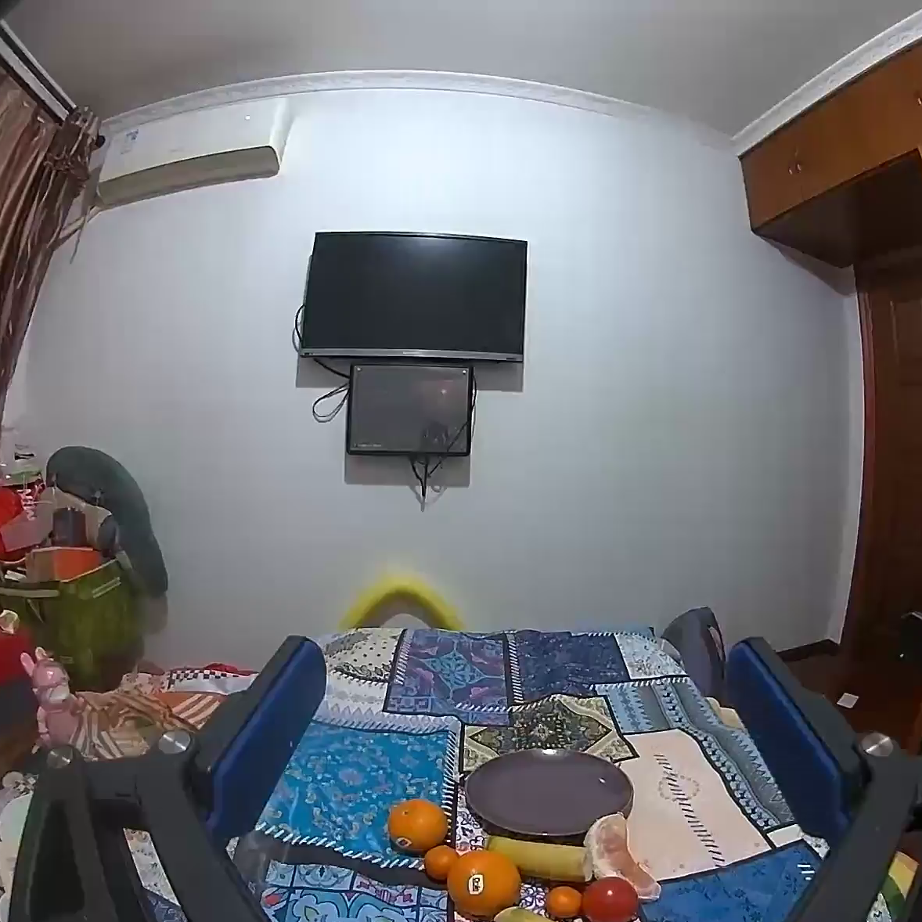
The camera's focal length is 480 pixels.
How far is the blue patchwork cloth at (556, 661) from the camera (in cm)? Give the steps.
Actual span ~ 20.8 cm
Opposite edges: (509, 667), (621, 655)
Span in the image = sqrt((621 - 509)**2 + (667 - 655)**2) = 113 px
Distance from the camera = focal length * actual span / span in the image = 480 * 20.8 / 113 = 88.4 cm
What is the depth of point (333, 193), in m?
1.361
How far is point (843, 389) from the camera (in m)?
1.973
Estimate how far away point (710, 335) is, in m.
1.753
